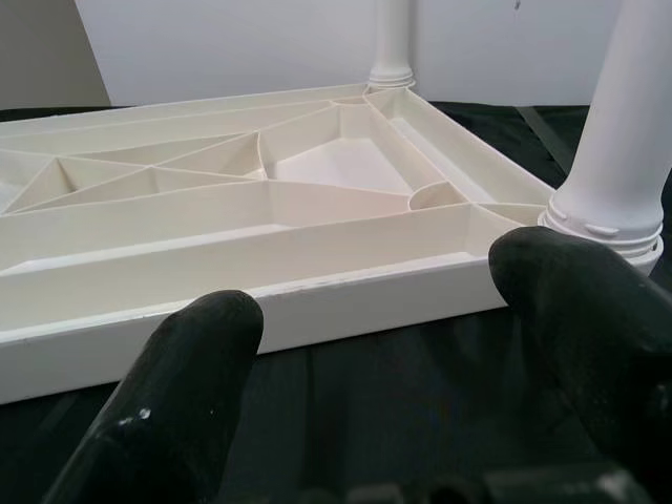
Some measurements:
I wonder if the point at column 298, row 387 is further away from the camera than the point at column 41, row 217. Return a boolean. False
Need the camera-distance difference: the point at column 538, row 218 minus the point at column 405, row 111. -24.4 centimetres
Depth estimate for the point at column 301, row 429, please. 16.3 centimetres
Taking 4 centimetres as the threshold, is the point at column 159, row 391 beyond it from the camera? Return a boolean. True
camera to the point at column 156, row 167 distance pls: 30.2 centimetres
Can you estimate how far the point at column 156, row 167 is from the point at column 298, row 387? 20.4 centimetres
